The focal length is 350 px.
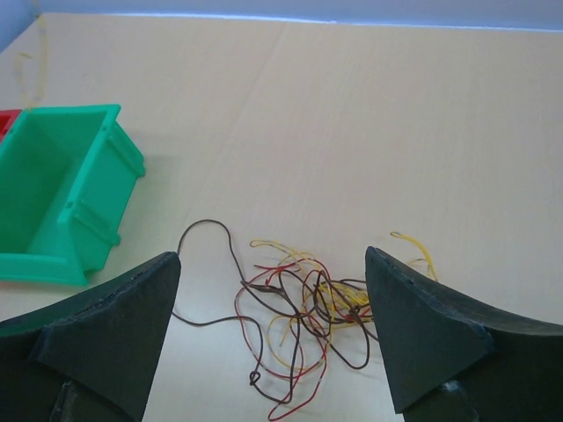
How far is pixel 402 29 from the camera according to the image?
0.475m

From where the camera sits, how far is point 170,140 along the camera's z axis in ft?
1.424

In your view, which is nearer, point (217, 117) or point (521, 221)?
point (521, 221)

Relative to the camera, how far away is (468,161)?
353 mm

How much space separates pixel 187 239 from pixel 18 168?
0.656 feet

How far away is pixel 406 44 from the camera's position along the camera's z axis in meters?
0.457

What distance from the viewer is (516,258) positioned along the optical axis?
29.6 centimetres

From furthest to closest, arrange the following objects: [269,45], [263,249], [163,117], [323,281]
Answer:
[269,45] > [163,117] > [263,249] > [323,281]

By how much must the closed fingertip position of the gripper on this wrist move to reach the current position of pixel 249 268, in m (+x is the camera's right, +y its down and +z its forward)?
(-0.027, 0.033, 0.181)

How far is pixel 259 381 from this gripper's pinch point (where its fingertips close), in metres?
0.174

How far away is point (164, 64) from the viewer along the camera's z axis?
0.518 m

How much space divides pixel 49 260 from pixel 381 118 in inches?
14.58

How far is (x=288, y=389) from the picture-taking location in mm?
272

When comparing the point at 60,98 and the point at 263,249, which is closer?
the point at 263,249

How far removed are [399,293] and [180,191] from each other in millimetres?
326

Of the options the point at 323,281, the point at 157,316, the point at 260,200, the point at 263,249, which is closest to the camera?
the point at 157,316

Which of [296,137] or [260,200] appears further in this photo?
[296,137]

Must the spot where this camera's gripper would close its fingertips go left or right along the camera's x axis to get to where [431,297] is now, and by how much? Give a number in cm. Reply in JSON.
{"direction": "right", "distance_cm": 4.4}

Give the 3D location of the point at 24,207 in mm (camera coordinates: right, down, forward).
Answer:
(-282, -7, 374)

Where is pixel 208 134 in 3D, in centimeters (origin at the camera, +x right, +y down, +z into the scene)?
(-9.2, -9.7, 42.8)

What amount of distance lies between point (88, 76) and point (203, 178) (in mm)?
307

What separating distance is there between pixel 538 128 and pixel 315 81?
256mm

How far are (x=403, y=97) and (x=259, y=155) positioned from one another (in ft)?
0.608

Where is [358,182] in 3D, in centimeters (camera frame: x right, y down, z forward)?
(7.8, -3.2, 36.1)

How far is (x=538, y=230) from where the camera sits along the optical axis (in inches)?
12.02

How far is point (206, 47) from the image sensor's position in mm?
524

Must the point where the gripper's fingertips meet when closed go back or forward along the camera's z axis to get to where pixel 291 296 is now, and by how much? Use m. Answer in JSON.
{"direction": "forward", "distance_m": 0.160}
